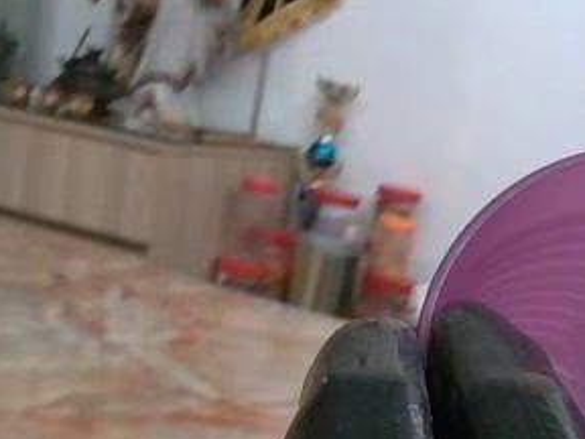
which farther point (124, 275) or point (7, 417) ... Point (124, 275)
point (258, 322) or point (466, 257) farther away ... Point (258, 322)
point (66, 293) z distance from camera ... 39 inches
sensor-to-point (261, 305) distance ... 43 inches
camera range to point (470, 336) ... 3 inches
